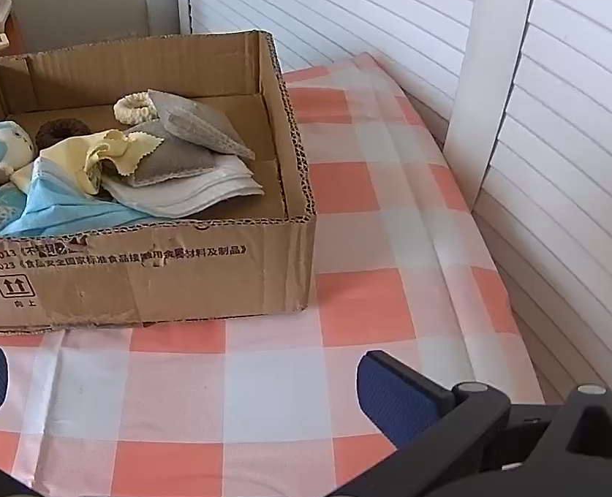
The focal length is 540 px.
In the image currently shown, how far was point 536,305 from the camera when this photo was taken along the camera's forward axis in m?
0.44

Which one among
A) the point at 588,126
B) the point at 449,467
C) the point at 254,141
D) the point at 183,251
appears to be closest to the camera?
the point at 449,467

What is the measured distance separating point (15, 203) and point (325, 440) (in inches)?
9.55

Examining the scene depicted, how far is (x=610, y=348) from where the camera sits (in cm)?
37.0

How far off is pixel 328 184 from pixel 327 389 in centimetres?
17.3

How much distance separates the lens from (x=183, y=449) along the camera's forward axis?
0.867 ft

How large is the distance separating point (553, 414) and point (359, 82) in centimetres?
48.0

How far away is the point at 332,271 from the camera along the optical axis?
0.35m

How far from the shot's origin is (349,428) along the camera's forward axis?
27.9 cm

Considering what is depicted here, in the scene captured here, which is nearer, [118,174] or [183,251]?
[183,251]

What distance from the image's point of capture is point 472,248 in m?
0.38

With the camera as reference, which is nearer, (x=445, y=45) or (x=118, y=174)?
(x=118, y=174)

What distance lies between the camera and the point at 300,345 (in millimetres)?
314

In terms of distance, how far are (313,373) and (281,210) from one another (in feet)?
0.38

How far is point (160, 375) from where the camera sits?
0.29 m

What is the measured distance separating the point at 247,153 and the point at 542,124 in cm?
22.2

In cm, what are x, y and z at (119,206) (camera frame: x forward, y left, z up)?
(31.1, 11.1, 2.5)

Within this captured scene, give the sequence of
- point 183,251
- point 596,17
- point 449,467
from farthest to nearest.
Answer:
point 596,17
point 183,251
point 449,467

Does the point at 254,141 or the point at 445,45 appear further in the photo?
the point at 445,45

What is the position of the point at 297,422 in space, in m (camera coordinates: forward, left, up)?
(0.280, 0.002, -0.092)

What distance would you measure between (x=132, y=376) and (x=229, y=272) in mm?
82

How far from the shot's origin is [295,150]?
0.32 meters

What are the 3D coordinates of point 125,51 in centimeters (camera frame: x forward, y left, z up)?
(43.2, 15.2, 17.2)
